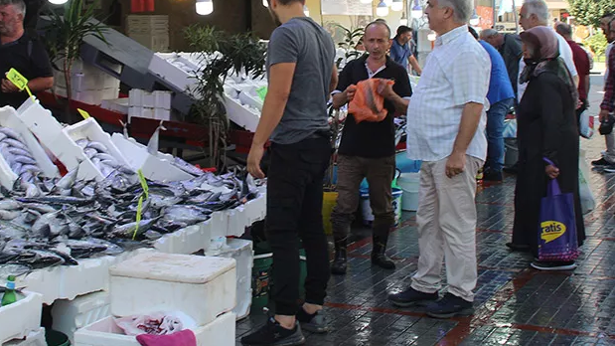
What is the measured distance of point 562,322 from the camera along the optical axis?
6.21 m

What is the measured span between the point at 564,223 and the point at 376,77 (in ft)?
6.07

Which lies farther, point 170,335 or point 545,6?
point 545,6

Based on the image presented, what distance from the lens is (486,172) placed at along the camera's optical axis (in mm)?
12151

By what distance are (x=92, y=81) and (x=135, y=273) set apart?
6290mm

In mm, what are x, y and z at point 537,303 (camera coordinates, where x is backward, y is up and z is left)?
(-6650, -909, -1603)

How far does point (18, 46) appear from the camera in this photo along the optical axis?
25.3 feet

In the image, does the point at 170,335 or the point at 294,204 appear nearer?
the point at 170,335

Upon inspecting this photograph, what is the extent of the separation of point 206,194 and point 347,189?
1364mm

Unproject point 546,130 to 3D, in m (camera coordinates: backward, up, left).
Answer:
(-7.23, 0.33, -1.84)

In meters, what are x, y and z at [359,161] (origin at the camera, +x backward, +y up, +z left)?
(-7.17, 0.09, -0.39)

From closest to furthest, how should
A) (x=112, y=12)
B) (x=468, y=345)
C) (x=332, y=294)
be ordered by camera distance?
(x=468, y=345)
(x=332, y=294)
(x=112, y=12)

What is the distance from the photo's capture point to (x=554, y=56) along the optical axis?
7270mm

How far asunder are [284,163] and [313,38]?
2.53ft

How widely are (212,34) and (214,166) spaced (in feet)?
4.17

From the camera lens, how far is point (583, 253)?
8.21m

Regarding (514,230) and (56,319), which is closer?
(56,319)

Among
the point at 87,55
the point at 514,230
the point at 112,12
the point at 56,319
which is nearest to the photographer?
the point at 56,319

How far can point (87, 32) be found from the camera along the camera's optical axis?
9.59 m

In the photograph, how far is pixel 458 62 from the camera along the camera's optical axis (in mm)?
5982

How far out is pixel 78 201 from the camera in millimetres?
5590

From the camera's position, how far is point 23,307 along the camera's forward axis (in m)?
4.04

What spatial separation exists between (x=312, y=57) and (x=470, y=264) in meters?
1.82
